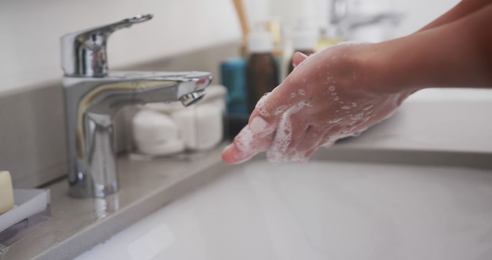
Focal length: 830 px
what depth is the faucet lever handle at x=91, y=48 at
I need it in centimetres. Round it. 85 cm
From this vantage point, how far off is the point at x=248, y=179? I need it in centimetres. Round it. 106 cm
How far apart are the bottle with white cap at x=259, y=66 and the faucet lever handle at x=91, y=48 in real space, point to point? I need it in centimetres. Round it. 38 cm
